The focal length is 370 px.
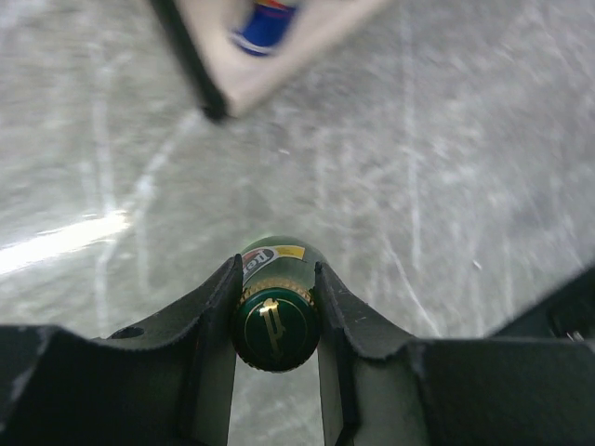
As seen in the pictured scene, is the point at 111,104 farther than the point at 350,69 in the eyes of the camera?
No

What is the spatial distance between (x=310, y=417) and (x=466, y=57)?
42.1cm

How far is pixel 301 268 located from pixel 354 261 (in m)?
0.211

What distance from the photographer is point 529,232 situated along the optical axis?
429 mm

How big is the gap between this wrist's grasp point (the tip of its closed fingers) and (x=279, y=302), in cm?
4.1

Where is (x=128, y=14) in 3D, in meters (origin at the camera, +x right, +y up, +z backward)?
(-0.136, 0.171, -0.291)

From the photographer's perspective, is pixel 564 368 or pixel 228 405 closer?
pixel 564 368

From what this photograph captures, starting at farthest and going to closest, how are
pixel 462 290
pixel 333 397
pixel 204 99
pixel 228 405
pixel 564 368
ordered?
pixel 462 290 → pixel 204 99 → pixel 228 405 → pixel 333 397 → pixel 564 368

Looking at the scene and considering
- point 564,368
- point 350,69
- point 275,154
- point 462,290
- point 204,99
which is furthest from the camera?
point 462,290

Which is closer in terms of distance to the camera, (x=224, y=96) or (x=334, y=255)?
(x=224, y=96)

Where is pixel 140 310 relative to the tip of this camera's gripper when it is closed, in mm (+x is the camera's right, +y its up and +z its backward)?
(-112, -47, -126)

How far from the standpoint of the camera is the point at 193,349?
0.079 m

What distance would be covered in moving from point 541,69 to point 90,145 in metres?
0.530

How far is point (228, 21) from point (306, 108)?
3.87 inches

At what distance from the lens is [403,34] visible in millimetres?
389

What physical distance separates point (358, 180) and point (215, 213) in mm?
141

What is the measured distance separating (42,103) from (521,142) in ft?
1.615

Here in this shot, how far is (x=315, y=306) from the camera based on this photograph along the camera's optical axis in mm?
116

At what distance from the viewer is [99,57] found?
28.1cm

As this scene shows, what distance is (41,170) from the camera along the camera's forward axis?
260mm

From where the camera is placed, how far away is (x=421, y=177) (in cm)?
38.0

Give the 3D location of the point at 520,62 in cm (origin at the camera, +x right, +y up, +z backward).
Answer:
(28.1, 20.4, -45.2)

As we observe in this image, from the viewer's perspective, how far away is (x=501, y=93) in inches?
17.12

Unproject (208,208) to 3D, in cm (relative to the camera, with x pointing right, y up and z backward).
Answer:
(-7.2, 1.4, -30.0)

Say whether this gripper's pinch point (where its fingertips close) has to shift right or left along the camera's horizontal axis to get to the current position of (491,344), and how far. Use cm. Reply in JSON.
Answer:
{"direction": "right", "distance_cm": 2.4}

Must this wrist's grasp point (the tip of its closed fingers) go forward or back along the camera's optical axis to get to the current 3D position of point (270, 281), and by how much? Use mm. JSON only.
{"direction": "back", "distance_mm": 33}

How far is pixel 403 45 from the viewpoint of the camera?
15.27 inches
